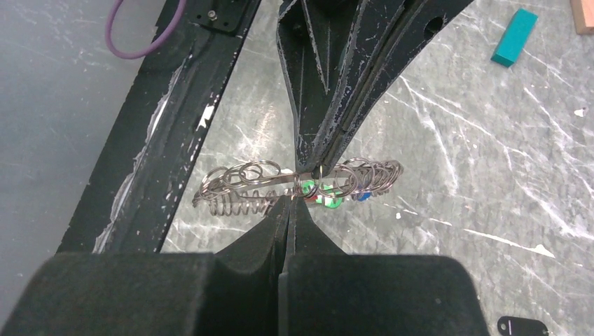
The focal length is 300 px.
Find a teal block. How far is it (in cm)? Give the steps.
Location: (522, 22)
Endpoints: (504, 32), (524, 43)
Size in the image = sqrt((524 - 504)^2 + (43 - 32)^2) = 23 px
Actual size: about 2.8 cm
Depth = focal length * actual size / size in the image = 300 * 2.8 / 23 = 36.5 cm
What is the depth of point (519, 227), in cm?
34.6
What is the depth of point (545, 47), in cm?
38.8
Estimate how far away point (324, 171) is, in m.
0.141
